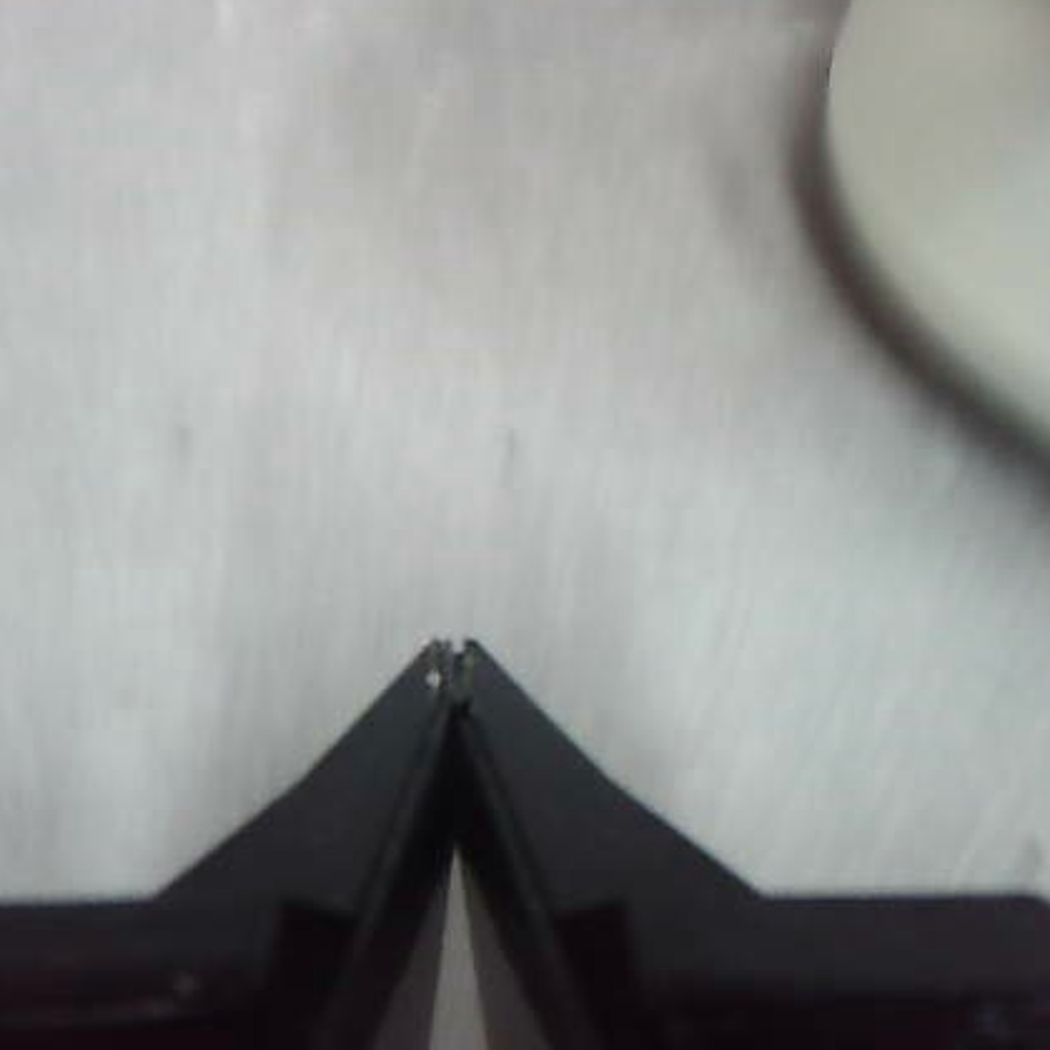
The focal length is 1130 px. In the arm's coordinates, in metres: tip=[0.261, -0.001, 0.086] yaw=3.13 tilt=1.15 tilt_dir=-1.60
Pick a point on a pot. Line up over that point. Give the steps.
Pot: pixel (1036, 176)
Where the gripper would land: (444, 943)
Error right in the picture ≈ 0.106 m
Error up in the picture ≈ 0.105 m
Picture right, in the arm's axes = (cos(yaw), sin(yaw)) = (cos(3.13), sin(3.13)) = (-1.000, 0.012)
Picture up, in the arm's axes = (-sin(yaw), cos(yaw)) = (-0.012, -1.000)
Move = error right × picture right + error up × picture up = 0.106 × (-1.000, 0.012) + 0.105 × (-0.012, -1.000) = (-0.107, -0.104) m
Target = tip + move = (0.261, -0.001) + (-0.107, -0.104) = (0.154, -0.105) m
Distance to move = √((-0.107)² + (-0.104)²) = 0.149 m
Already lined up (within 0.02 m)? 0.149 ≥ 0.02, so no
